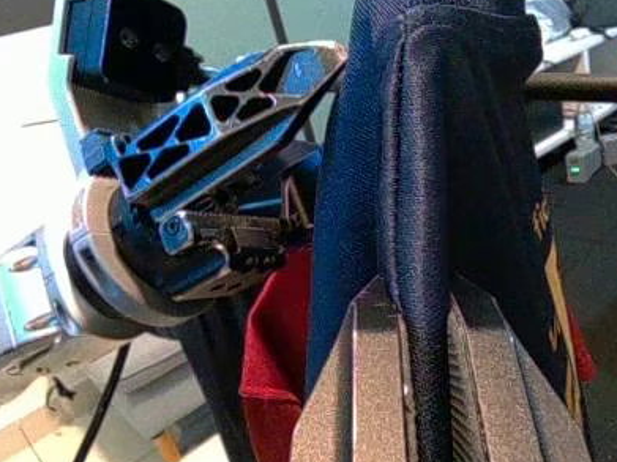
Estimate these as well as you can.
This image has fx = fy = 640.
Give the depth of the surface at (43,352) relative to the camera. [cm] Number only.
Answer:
23.8
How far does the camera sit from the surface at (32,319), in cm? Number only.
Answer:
22.8
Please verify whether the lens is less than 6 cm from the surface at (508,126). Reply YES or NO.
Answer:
NO.
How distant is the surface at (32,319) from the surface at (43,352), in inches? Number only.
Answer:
0.6
